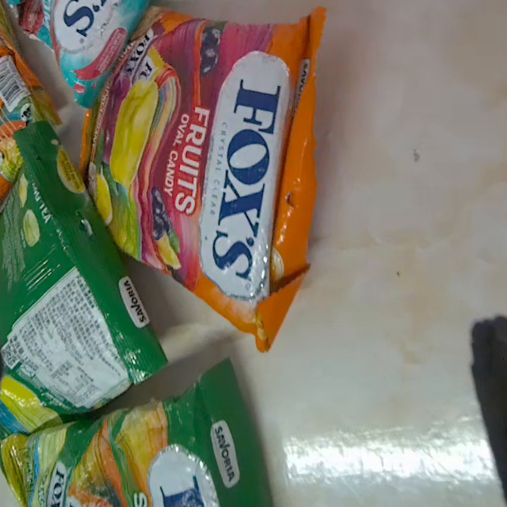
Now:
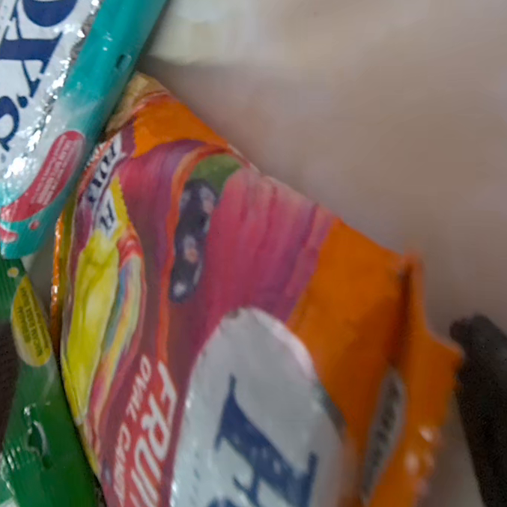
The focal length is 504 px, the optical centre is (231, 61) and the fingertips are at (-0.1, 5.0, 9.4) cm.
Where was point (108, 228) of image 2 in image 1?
[147, 75]
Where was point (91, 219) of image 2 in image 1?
[130, 79]
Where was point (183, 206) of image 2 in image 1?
[203, 39]
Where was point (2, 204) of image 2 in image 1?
[77, 71]
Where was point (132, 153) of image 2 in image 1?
[162, 33]
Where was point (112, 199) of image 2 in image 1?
[150, 59]
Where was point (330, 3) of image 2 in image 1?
out of view
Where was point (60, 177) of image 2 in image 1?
[111, 56]
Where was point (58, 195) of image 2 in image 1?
[107, 69]
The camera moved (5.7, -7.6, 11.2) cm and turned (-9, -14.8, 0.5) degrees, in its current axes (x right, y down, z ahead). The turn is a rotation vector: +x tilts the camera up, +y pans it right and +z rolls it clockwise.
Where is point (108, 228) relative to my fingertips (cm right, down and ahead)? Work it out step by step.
Match in image 1: (147, 75)
Lens distortion: small
With the camera's turn undone = (147, 75) rotated by (9, 14.8, -0.5) degrees = (278, -5)
Disparity in y = -5 - 228 = -233 px
Pixels from centre = -5 - 61 = -66 px
Depth = (focal length * move down - pixels from centre * move ahead) / disparity = (504 * (-7.6) - (-66) * 11.2) / (-233) = (-3830.4 - (-739.2)) / (-233) = -3091.2 / (-233) = 13.3 cm
Right of the camera ≈ -3.2 cm
Down from the camera ≈ 4.1 cm
Offset = (right, down, depth) - fingertips = (-3.2, 4.1, 13.3) - (-0.1, 5.0, 9.4) = (-3.1, -0.9, 3.9) cm
Between the fingers? no
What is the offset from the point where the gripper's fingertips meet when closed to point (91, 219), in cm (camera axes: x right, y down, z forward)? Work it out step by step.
Match in image 1: (130, 79)
Lens distortion: small
With the camera's turn undone = (130, 79) rotated by (9, 14.8, -0.5) degrees = (261, 0)
Disparity in y = 0 - 219 = -219 px
Pixels from centre = 0 - 61 = -61 px
Depth = (focal length * move down - pixels from centre * move ahead) / disparity = (504 * (-7.6) - (-61) * 11.2) / (-219) = (-3830.4 - (-683.2)) / (-219) = -3147.2 / (-219) = 14.4 cm
Right of the camera ≈ -4.0 cm
Down from the camera ≈ 4.2 cm
Offset = (right, down, depth) - fingertips = (-4.0, 4.2, 14.4) - (-0.1, 5.0, 9.4) = (-3.9, -0.8, 5.0) cm
Between the fingers? no
